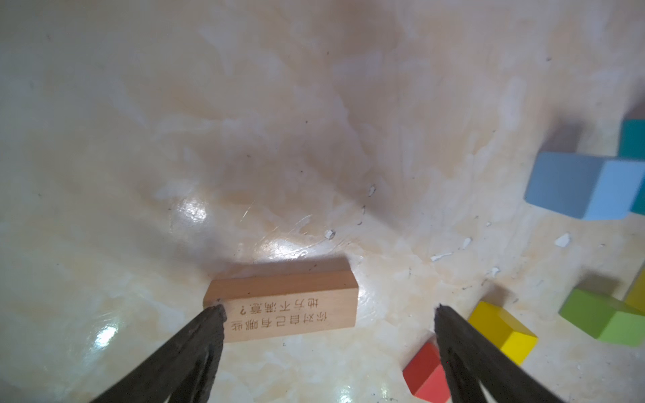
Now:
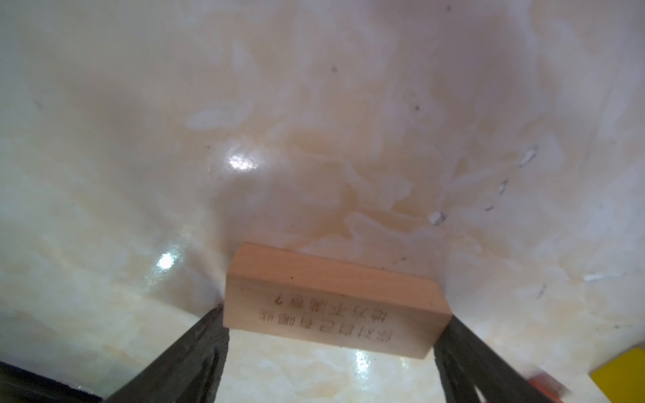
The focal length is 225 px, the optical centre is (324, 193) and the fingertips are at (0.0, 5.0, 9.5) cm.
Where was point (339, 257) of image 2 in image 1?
[271, 272]
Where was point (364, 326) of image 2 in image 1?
[306, 313]
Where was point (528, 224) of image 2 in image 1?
[386, 230]
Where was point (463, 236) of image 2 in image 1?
[349, 243]
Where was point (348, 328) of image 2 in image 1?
[295, 318]
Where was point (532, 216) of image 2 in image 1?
[386, 224]
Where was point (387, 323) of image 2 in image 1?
[320, 306]
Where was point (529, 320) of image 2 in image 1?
[410, 295]
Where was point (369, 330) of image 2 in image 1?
[310, 315]
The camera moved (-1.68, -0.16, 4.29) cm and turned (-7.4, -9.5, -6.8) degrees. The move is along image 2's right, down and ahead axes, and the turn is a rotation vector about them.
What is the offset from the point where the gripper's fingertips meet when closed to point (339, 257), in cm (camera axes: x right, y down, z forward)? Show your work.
In image 1: (271, 272)
Lens distortion: small
Corrected for the turn = (271, 272) rotated by (7.4, 9.5, 6.8) degrees = (304, 235)
Parallax in x = 304 - 339 = -35 px
Pixels from centre = 304 - 324 = -20 px
Depth = (focal length * move right - pixels from centre * move ahead) / parallax = (225 * (-1.68) - (-20) * 4.29) / (-35) = (-378 - (-85.8)) / (-35) = -292.2 / (-35) = 8.3 cm
Right of the camera: about 0.6 cm
Down from the camera: about 2.2 cm
Offset = (right, down, depth) - fingertips = (0.6, 2.2, 8.3) - (0.0, 5.0, 9.5) = (0.6, -2.8, -1.2) cm
Between the fingers? no
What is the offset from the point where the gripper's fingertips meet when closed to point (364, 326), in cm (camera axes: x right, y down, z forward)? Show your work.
In image 1: (306, 313)
Lens distortion: small
Corrected for the turn = (306, 313) rotated by (7.4, 9.5, 6.8) degrees = (332, 277)
Parallax in y = 277 - 326 = -49 px
Pixels from centre = 277 - 193 = 84 px
Depth = (focal length * move down - pixels from centre * move ahead) / parallax = (225 * (-0.16) - 84 * 4.29) / (-49) = (-36 - 360.36) / (-49) = -396.36 / (-49) = 8.1 cm
Right of the camera: about 1.5 cm
Down from the camera: about 4.5 cm
Offset = (right, down, depth) - fingertips = (1.5, 4.5, 8.1) - (0.0, 5.0, 9.5) = (1.5, -0.5, -1.4) cm
Between the fingers? maybe
